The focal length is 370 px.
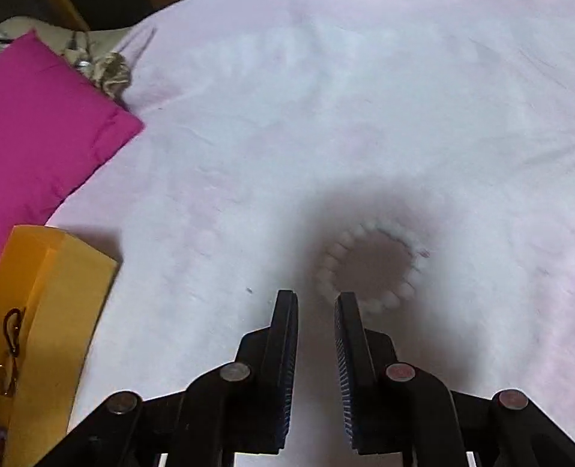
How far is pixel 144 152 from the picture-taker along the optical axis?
45.6cm

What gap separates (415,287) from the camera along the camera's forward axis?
0.660ft

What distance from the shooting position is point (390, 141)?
0.889ft

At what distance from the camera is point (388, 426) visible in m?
0.069

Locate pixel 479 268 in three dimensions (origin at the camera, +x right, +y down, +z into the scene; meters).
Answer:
(0.107, 0.021, 0.187)

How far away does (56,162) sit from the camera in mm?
477

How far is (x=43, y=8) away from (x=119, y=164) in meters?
0.838

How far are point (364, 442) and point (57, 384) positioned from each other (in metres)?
0.305

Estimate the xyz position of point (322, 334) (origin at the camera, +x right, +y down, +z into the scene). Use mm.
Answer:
(20, 61, 215)

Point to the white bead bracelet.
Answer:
[368, 265]

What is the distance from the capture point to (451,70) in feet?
0.947

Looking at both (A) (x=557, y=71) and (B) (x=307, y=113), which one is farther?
(B) (x=307, y=113)

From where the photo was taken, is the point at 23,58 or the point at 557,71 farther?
the point at 23,58

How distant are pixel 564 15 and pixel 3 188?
2.566ft

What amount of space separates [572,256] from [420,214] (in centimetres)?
10.0

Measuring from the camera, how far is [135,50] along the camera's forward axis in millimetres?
579

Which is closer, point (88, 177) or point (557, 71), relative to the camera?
point (557, 71)

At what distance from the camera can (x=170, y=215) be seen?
13.51 inches
